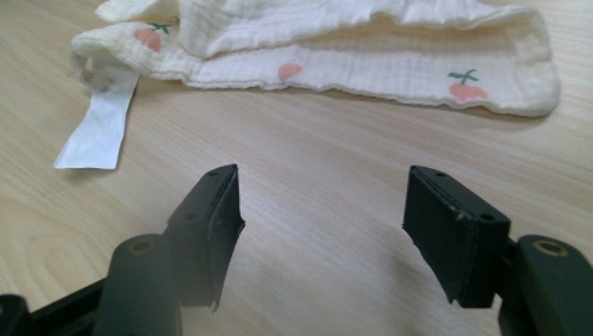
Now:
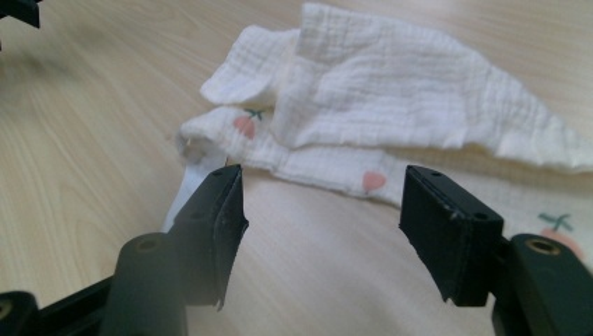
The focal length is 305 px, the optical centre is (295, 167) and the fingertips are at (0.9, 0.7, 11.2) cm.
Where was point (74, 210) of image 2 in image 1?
out of view
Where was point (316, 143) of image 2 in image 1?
[230, 50]
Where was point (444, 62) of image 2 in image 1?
out of view
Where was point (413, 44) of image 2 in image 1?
out of view
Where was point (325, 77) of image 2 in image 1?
out of view
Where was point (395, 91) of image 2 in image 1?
out of view
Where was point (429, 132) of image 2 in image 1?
[338, 13]
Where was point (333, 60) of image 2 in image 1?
out of view
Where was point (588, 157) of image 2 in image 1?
[483, 11]
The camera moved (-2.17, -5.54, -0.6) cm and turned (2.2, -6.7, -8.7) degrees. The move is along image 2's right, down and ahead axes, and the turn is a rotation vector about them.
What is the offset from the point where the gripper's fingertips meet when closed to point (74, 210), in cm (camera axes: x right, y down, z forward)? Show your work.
In image 1: out of view, so can't triangulate
Depth: about 20.6 cm
Right of the camera: about -15.1 cm
Down from the camera: about 2.9 cm
Offset = (right, down, depth) - fingertips = (-15.1, 2.9, 20.6) - (0.9, 0.7, 11.2) = (-16.0, 2.2, 9.4) cm
Between the fingers? no
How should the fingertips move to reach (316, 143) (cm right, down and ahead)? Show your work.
In image 1: (230, 50)
Lens distortion: small
Corrected for the turn = (230, 50) rotated by (-2.2, 6.7, 8.7) degrees = (284, 59)
Disparity in y = 59 - 143 = -84 px
Pixels from centre = 59 - 167 = -108 px
Depth = (focal length * move down - pixels from centre * move ahead) / disparity = (305 * (-5.54) - (-108) * (-0.6)) / (-84) = (-1689.7 - 64.8) / (-84) = -1754.5 / (-84) = 20.9 cm
Right of the camera = (x - centre x) * depth / focal length = (316 - 295) * 20.9 / 305 = 1.4 cm
Down from the camera = (y - centre y) * depth / focal length = (143 - 167) * 20.9 / 305 = -1.6 cm
Offset = (right, down, depth) - fingertips = (1.4, -1.6, 20.9) - (0.9, 0.7, 11.2) = (0.5, -2.3, 9.7) cm
Between the fingers? no
